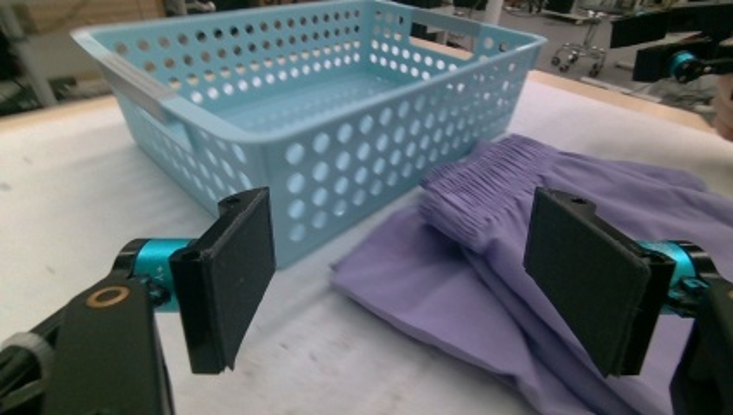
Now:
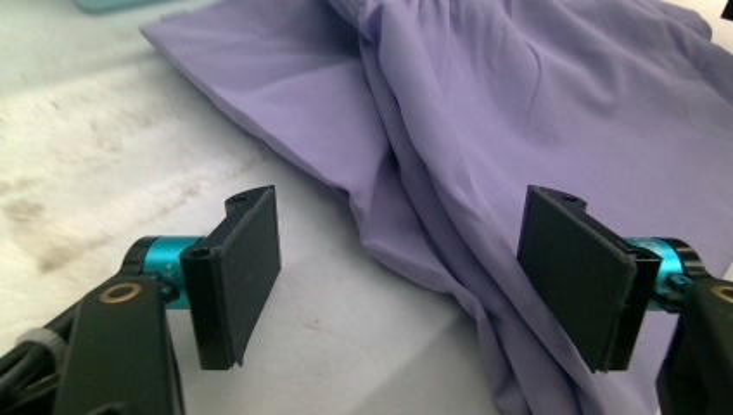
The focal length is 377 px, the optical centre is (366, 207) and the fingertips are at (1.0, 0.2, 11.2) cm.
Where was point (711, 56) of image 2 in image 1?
[716, 205]
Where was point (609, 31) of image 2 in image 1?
[632, 203]
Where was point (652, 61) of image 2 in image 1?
[673, 216]
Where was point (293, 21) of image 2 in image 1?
[412, 245]
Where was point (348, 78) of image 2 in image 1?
[471, 283]
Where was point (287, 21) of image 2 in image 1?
[408, 246]
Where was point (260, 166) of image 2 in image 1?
[433, 365]
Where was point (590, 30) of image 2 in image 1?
[619, 206]
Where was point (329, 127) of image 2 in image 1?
[478, 326]
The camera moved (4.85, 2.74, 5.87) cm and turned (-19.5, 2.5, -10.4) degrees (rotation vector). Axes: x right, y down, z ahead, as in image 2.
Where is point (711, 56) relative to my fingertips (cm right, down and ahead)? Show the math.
Match in image 1: (716, 205)
Lens distortion: small
Corrected for the turn = (716, 205) rotated by (19.5, -2.5, 10.4) degrees = (703, 138)
Disparity in y = 138 - 56 = 82 px
Pixels from centre = 138 - 207 = -69 px
Depth = (focal length * move down - pixels from centre * move ahead) / disparity = (377 * 2.74 - (-69) * 5.87) / 82 = (1032.98 - (-405.03)) / 82 = 1438.01 / 82 = 17.5 cm
Right of the camera = (x - centre x) * depth / focal length = (711 - 366) * 17.5 / 377 = 16.0 cm
Down from the camera = (y - centre y) * depth / focal length = (56 - 207) * 17.5 / 377 = -7.0 cm
From the fingertips = (right, down, depth) - fingertips = (16.0, -7.0, 17.5) - (1.0, 0.2, 11.2) = (15.0, -7.2, 6.3) cm
Between the fingers? no
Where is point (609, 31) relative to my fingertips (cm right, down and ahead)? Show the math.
Match in image 1: (632, 203)
Lens distortion: small
Corrected for the turn = (632, 203) rotated by (19.5, -2.5, 10.4) degrees = (626, 121)
Disparity in y = 121 - 31 = 90 px
Pixels from centre = 121 - 207 = -86 px
Depth = (focal length * move down - pixels from centre * move ahead) / disparity = (377 * 2.74 - (-86) * 5.87) / 90 = (1032.98 - (-504.82)) / 90 = 1537.8 / 90 = 17.1 cm
Right of the camera = (x - centre x) * depth / focal length = (609 - 366) * 17.1 / 377 = 11.0 cm
Down from the camera = (y - centre y) * depth / focal length = (31 - 207) * 17.1 / 377 = -8.0 cm
From the fingertips = (right, down, depth) - fingertips = (11.0, -8.0, 17.1) - (1.0, 0.2, 11.2) = (10.0, -8.2, 5.9) cm
Between the fingers? no
